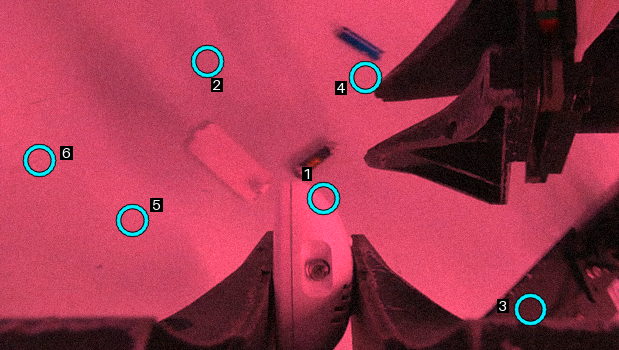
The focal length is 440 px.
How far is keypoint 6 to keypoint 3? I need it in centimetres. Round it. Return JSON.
{"estimate_cm": 44}

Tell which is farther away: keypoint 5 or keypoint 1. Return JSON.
{"estimate": "keypoint 5"}

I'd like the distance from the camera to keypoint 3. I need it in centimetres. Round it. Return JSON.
{"estimate_cm": 42}

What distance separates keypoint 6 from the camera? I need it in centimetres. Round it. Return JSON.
{"estimate_cm": 26}

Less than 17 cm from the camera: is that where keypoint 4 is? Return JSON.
{"estimate": false}

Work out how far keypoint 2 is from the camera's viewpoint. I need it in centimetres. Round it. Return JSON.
{"estimate_cm": 32}

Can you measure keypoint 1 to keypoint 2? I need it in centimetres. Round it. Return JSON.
{"estimate_cm": 24}

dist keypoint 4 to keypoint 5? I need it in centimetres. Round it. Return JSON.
{"estimate_cm": 22}

